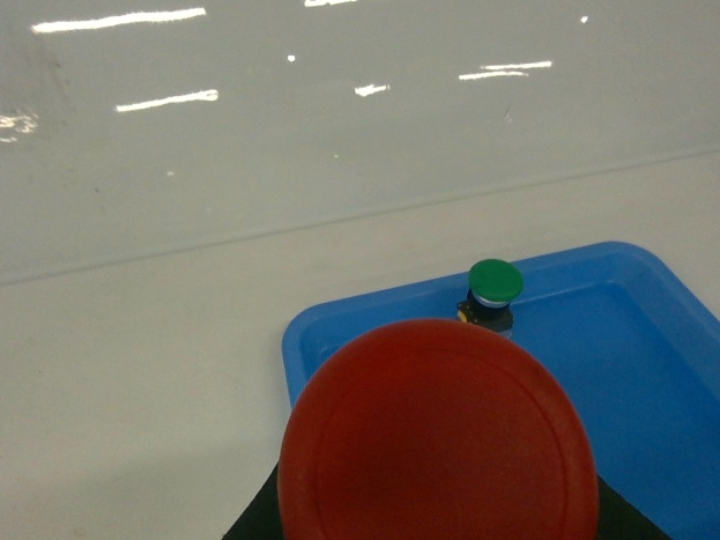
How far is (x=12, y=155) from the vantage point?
42.0cm

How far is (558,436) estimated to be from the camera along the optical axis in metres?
0.058

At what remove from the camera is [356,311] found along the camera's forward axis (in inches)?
14.45

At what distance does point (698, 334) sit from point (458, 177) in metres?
0.273

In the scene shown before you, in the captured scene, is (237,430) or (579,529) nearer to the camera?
(579,529)

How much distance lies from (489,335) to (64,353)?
1.391 feet

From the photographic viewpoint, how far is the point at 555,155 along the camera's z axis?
1.743ft

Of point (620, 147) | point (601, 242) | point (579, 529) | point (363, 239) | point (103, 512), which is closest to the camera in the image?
point (579, 529)

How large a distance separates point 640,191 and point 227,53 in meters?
0.455

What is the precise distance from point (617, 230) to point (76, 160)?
1.728ft

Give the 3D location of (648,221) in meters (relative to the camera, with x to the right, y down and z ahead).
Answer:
(0.302, -0.051, 0.478)

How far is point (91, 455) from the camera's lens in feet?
1.085

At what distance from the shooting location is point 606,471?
11.96 inches

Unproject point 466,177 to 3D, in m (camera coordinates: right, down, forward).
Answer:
(0.119, -0.103, 0.519)

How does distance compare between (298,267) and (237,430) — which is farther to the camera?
(298,267)

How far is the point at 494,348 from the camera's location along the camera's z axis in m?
0.068

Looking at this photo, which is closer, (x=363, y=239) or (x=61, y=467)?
(x=61, y=467)

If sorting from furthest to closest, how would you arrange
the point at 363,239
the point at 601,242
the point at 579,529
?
the point at 363,239 → the point at 601,242 → the point at 579,529

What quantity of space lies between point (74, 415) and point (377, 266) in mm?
274

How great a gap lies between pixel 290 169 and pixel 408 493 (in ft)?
1.438

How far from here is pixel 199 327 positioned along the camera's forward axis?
15.89 inches

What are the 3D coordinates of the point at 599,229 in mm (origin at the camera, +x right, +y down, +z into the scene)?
(245, -41, 470)

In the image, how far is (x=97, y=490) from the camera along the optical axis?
1.028 feet
